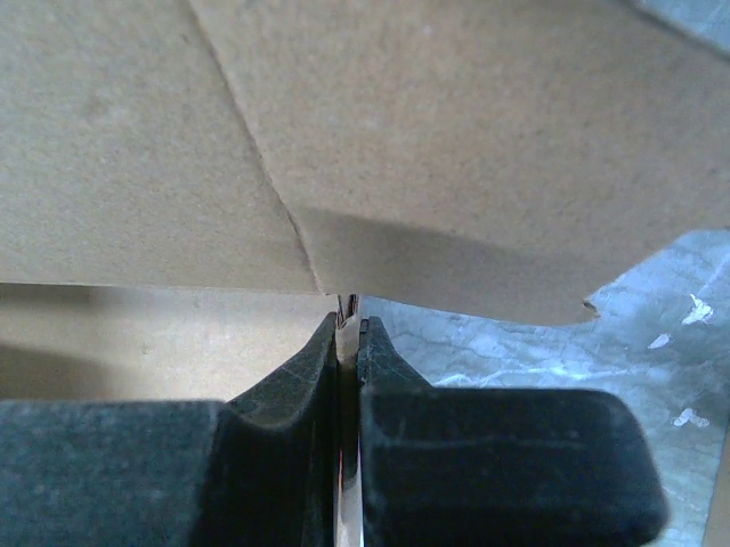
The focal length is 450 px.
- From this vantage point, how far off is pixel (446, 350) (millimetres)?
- That's 175 mm.
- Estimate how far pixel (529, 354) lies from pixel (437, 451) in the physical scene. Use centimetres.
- Around 14.8 cm.
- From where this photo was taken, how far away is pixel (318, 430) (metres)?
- Somewhere near 0.072 m.
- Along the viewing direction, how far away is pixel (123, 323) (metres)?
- It's about 0.170 m away.
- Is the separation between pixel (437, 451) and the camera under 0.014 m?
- no
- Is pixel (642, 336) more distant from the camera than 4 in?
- yes
